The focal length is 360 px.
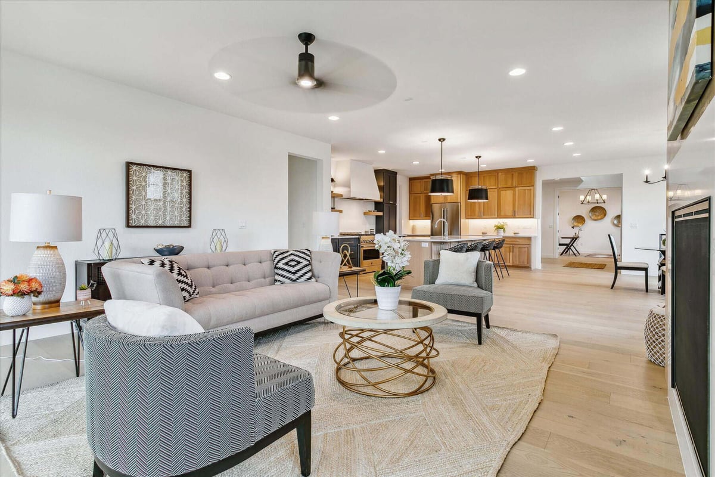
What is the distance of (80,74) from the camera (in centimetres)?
360

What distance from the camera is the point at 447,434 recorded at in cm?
183

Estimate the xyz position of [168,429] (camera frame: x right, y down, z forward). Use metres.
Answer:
(-0.60, 0.61, 1.16)

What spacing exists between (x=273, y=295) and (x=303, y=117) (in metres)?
2.76

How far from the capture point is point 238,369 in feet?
4.17

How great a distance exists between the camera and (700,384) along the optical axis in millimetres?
1297

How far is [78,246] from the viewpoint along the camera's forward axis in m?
3.58

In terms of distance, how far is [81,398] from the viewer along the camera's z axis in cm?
220

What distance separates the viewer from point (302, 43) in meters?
2.90

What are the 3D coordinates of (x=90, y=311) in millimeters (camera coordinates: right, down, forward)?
(-1684, 461, 2291)

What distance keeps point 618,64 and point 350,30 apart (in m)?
2.53

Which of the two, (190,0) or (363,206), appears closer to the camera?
(190,0)

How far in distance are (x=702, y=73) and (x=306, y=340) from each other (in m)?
3.09

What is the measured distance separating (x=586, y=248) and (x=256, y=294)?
46.4 feet

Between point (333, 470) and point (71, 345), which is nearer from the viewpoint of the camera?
point (333, 470)

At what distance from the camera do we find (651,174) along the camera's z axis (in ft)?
25.4

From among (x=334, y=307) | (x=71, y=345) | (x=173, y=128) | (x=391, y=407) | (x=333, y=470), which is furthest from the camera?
(x=173, y=128)

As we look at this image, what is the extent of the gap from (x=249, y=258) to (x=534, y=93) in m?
3.64

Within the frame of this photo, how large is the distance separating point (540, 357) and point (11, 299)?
11.8 feet

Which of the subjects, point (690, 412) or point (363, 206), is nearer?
point (690, 412)

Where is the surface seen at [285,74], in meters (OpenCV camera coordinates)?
(-0.62, -1.43, 3.15)

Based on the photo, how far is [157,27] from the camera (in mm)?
2764

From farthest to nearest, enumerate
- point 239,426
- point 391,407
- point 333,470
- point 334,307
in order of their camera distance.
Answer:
point 334,307
point 391,407
point 333,470
point 239,426
